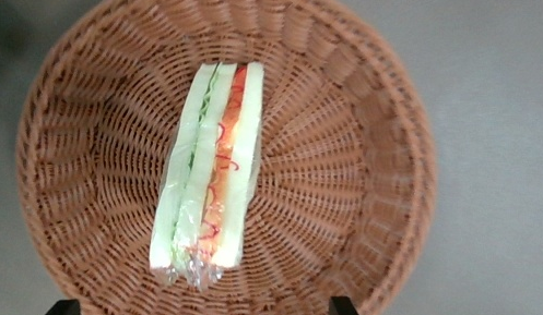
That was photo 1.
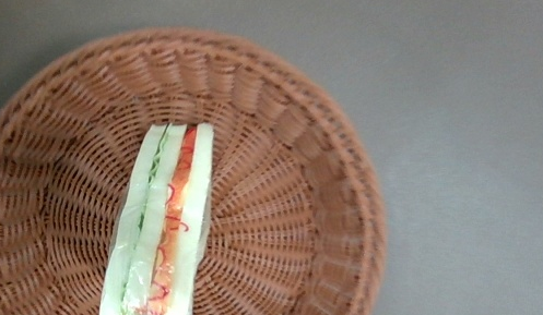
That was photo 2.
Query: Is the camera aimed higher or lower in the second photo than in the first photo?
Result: higher
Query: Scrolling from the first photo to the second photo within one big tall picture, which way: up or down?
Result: up
